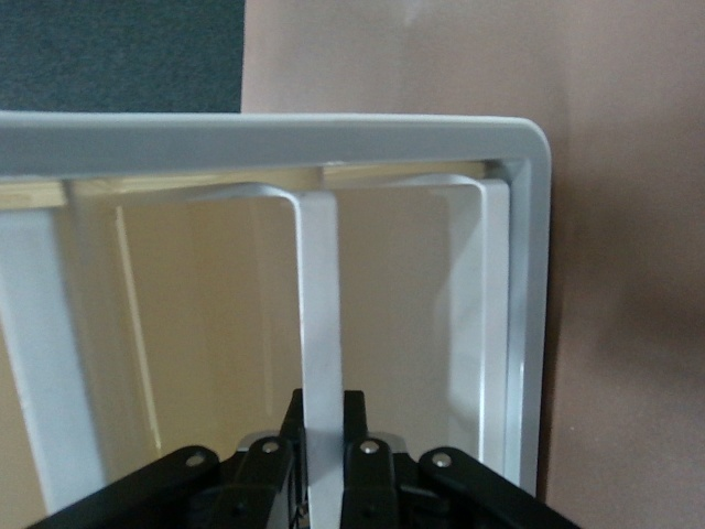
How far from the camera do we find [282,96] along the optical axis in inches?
15.52

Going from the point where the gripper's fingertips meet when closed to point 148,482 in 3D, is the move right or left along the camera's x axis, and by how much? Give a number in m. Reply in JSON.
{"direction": "left", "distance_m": 0.039}

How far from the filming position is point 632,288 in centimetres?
13.6

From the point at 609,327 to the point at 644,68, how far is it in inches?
3.22

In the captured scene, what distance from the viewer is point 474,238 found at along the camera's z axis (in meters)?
0.16

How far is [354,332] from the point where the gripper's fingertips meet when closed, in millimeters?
68

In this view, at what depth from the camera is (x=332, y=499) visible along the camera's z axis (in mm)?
128

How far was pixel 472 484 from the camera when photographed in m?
0.10

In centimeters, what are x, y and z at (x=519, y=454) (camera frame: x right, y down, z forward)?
(6.4, 7.3, 16.6)

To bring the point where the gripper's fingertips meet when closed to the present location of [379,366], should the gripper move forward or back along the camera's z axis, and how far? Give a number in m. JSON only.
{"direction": "forward", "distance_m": 0.060}

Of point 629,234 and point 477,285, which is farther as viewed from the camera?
point 477,285

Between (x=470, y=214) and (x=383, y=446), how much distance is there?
8.6 cm

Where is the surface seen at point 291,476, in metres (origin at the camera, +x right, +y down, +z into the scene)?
(-0.018, 0.058, 0.118)

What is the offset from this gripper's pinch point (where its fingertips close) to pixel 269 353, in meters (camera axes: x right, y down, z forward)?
(-0.035, -0.018, 0.061)

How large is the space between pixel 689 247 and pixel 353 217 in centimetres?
13.1

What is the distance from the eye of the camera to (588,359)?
0.499 ft

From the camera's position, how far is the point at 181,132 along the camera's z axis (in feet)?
0.31

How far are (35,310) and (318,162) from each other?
75 millimetres

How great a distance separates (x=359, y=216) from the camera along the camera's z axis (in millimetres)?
209

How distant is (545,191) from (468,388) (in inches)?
3.18

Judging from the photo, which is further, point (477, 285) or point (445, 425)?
point (445, 425)

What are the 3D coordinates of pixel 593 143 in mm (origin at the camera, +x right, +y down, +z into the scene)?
(80, -42, 142)

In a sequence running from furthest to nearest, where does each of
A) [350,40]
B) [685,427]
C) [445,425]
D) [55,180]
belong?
1. [350,40]
2. [445,425]
3. [685,427]
4. [55,180]

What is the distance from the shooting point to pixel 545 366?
0.555 feet

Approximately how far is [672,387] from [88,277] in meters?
0.17

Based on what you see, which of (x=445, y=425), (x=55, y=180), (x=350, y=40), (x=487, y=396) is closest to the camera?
(x=55, y=180)

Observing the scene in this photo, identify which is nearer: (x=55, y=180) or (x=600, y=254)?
(x=55, y=180)
